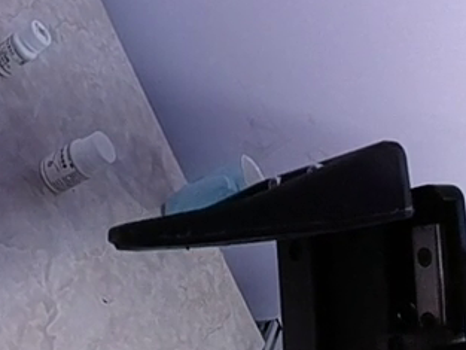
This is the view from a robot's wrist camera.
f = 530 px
The width of the small white bottle at (84,158) is 3.2cm.
Between the small white bottle at (84,158) and the pale blue mug, the one lying at greater depth is the pale blue mug.
The overall length of the small white bottle at (84,158) works out to 6.6cm.
